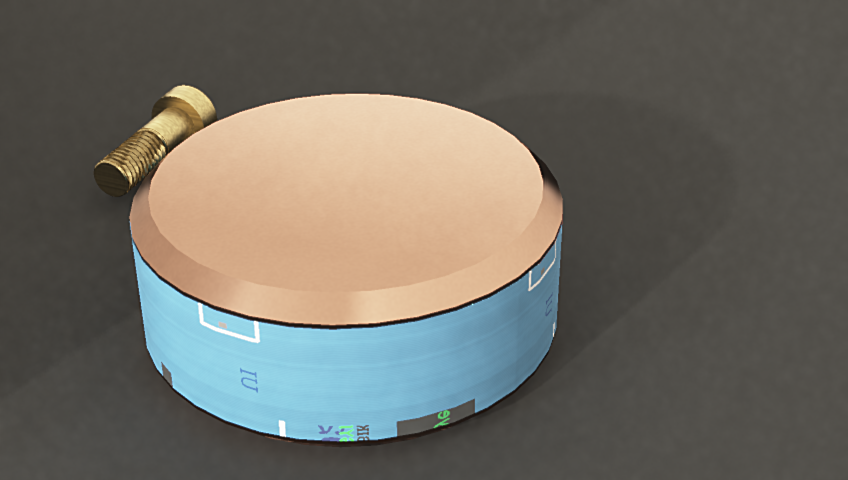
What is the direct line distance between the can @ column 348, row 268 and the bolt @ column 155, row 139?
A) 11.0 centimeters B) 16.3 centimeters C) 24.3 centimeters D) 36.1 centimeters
A) 11.0 centimeters
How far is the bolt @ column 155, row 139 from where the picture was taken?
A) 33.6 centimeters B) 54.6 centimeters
A) 33.6 centimeters
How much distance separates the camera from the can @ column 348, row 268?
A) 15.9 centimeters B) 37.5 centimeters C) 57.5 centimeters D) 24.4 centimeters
D) 24.4 centimeters
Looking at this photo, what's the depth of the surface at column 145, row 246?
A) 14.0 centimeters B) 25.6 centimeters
B) 25.6 centimeters
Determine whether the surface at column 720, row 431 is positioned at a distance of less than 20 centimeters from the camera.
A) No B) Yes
A) No
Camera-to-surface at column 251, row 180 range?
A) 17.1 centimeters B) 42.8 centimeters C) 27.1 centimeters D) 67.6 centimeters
C) 27.1 centimeters
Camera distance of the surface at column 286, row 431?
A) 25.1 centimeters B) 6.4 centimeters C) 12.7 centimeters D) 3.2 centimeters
A) 25.1 centimeters
